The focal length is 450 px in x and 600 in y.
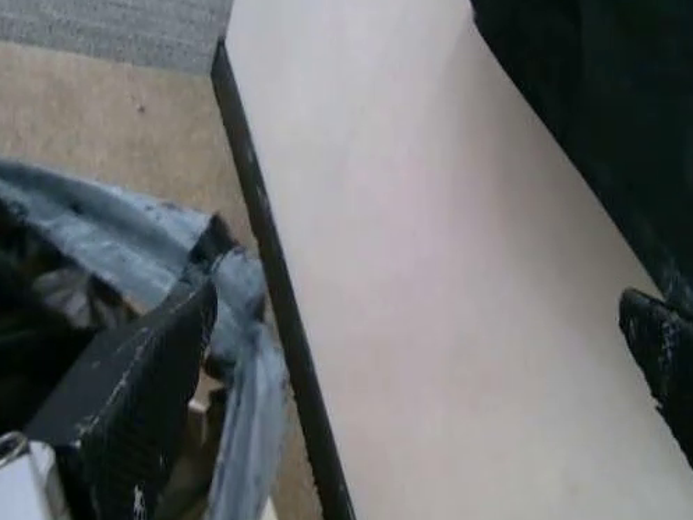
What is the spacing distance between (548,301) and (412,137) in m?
0.159

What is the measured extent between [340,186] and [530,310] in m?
0.239

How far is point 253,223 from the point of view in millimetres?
641

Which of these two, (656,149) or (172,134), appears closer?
(656,149)

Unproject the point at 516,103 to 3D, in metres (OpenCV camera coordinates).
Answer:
(0.109, -0.075, 0.290)

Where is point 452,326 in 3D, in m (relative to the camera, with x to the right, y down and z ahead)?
(0.080, 0.038, 0.339)

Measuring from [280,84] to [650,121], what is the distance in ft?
1.528

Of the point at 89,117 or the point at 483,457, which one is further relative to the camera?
the point at 89,117

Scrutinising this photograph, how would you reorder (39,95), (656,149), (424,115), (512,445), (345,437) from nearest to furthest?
1. (656,149)
2. (512,445)
3. (424,115)
4. (345,437)
5. (39,95)

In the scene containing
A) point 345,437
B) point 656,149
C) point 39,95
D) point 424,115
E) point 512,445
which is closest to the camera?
point 656,149

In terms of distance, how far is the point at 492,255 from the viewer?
30.3 centimetres

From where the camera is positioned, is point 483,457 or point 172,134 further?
point 172,134

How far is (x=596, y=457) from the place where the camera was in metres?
0.242

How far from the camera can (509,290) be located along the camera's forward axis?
11.44 inches

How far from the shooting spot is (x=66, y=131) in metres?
0.590

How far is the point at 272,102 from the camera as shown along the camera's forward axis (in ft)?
1.974

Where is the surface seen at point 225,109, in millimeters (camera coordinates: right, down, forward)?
(-190, -176, 723)

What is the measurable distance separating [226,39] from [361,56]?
14.93 inches

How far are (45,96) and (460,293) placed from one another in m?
0.571

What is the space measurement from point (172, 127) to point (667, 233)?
2.112 feet

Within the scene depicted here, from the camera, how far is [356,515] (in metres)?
0.460

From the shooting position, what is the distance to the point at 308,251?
529 millimetres

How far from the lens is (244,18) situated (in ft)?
2.204
